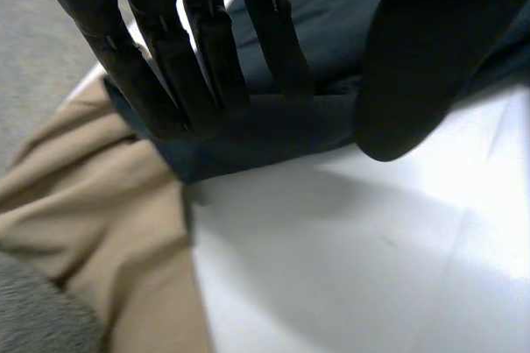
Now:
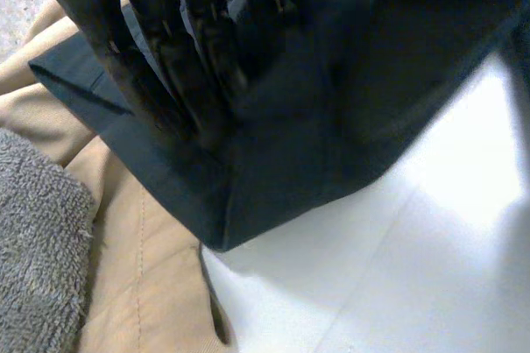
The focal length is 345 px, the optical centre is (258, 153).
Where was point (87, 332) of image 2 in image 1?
out of view
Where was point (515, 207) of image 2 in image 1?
[525, 337]
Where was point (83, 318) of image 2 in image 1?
out of view
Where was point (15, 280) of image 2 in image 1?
out of view
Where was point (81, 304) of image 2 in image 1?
out of view
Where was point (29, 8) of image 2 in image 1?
[19, 96]
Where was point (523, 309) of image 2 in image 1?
out of view
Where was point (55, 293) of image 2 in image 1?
out of view
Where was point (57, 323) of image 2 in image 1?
out of view
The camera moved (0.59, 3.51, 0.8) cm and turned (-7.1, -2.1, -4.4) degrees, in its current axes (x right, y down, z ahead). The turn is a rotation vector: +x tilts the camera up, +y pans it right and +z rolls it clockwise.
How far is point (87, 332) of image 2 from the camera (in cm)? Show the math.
In image 1: out of view, so can't triangulate
Depth: about 14.8 cm
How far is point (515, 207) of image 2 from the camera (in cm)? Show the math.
In image 1: (525, 337)
Lens distortion: small
With the camera's turn undone = (525, 337) rotated by (7.1, 2.1, 4.4) degrees = (516, 309)
Shift in y = 309 - 207 = 102 px
Pixels from centre = 309 - 153 = 156 px
Depth = (focal length * move down - pixels from centre * move ahead) / shift = (345 * 3.51 - 156 * 0.8) / 102 = (1210.95 - 124.8) / 102 = 1086.15 / 102 = 10.6 cm
